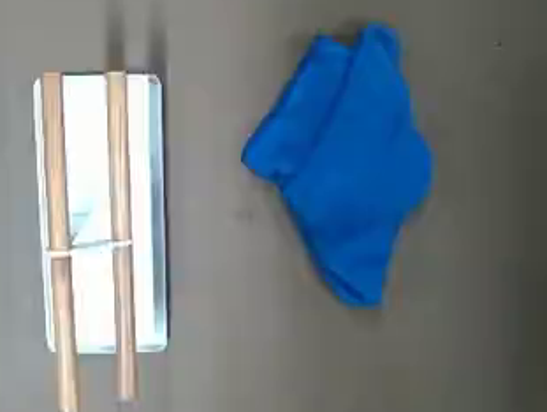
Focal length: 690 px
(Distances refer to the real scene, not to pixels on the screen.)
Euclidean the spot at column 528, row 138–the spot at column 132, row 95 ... 33.9 centimetres
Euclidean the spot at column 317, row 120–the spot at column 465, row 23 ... 14.7 centimetres
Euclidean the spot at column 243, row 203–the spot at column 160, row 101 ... 11.3 centimetres
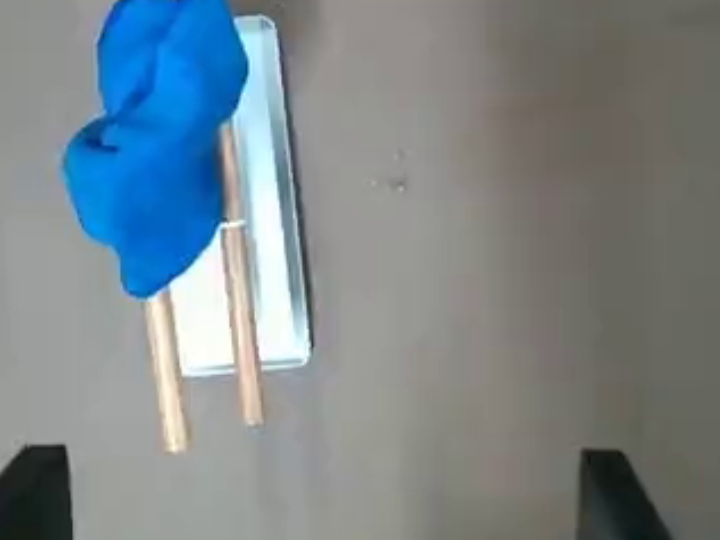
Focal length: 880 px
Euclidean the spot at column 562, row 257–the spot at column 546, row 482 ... 16.3 centimetres
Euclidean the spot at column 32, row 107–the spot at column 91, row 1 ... 8.4 centimetres
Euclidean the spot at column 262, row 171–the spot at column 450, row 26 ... 15.9 centimetres
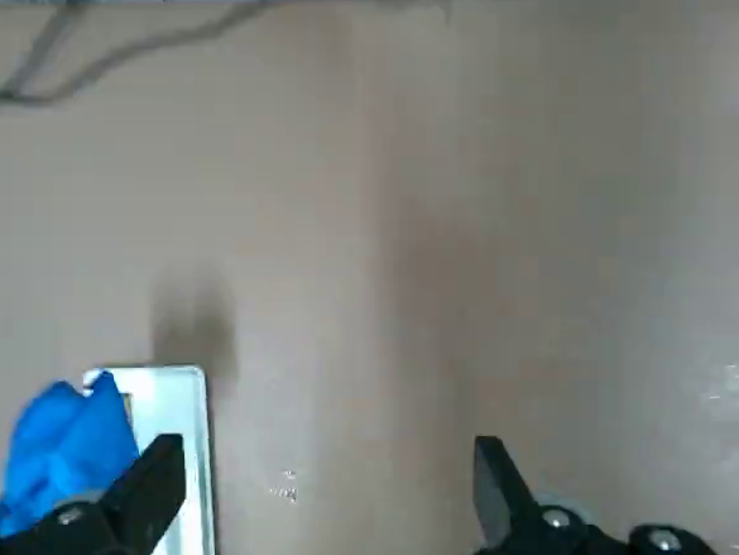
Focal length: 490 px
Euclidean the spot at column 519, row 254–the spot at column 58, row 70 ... 45.2 centimetres
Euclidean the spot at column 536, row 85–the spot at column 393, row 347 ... 26.7 centimetres
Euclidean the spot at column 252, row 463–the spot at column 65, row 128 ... 35.2 centimetres
